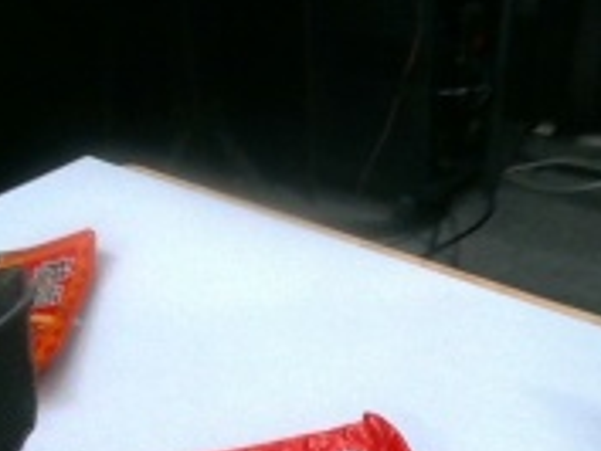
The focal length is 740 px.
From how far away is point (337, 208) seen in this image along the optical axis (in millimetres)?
1844

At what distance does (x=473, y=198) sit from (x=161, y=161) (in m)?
0.846

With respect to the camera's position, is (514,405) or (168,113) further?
(168,113)

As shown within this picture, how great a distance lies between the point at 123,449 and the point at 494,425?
0.206 metres

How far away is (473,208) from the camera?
6.520 ft

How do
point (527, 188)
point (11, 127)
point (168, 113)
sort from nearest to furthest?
point (11, 127), point (168, 113), point (527, 188)

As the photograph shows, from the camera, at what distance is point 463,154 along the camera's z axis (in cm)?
193.5

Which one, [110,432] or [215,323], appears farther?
[215,323]

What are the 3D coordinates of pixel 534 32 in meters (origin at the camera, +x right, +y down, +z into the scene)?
(0.676, -0.558, 2.220)

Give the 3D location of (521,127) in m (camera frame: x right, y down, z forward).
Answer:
(0.670, -0.297, 2.319)

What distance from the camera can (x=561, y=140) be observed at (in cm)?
231.7

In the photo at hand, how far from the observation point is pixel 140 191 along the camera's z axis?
691 mm

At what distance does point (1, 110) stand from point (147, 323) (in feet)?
3.385

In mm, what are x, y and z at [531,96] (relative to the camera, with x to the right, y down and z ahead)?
(699, -389, 2320)

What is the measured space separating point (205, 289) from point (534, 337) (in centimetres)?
22.9

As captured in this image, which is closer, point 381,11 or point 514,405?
point 514,405

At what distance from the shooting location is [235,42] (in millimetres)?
1668

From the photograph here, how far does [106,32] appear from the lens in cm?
157.2

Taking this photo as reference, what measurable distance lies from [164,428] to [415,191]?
1453 millimetres

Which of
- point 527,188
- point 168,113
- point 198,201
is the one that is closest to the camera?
point 198,201

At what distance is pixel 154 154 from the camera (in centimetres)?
178.2

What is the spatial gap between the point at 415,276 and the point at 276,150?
1.230m

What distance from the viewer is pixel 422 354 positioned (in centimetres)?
46.4
